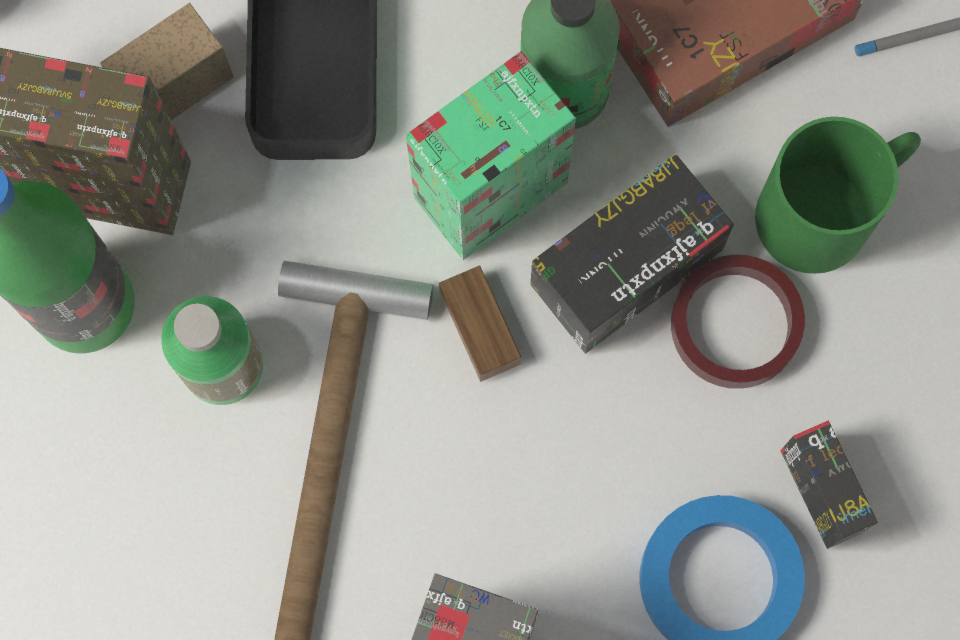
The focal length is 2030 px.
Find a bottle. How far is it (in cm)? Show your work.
Pixel: (212, 350)
Endpoints: (175, 371), (249, 330)
Size in pixels = sqrt((249 - 175)^2 + (371 - 330)^2) = 85 px
Physical size ≈ 5.8 cm
Depth = focal length * physical size / size in pixels = 2030 * 5.8 / 85 = 138.5 cm
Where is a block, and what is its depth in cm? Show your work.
Pixel: (480, 323)
Endpoints: (458, 274), (501, 371)
Size in pixels = sqrt((501 - 458)^2 + (371 - 274)^2) = 106 px
Physical size ≈ 7.8 cm
Depth = focal length * physical size / size in pixels = 2030 * 7.8 / 106 = 149.4 cm
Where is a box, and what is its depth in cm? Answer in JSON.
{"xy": [491, 155], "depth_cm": 135.4}
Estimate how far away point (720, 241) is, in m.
1.453
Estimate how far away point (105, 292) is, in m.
1.395
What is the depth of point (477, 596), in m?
1.251
